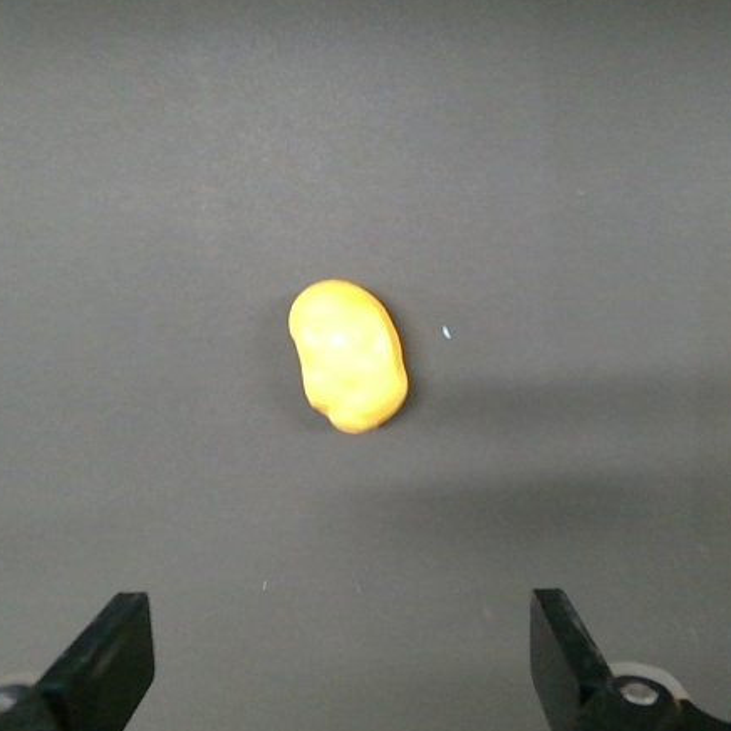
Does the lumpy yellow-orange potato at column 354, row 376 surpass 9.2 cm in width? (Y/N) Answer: N.
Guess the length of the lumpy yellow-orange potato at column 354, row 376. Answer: It measures roughly 9.2 cm.
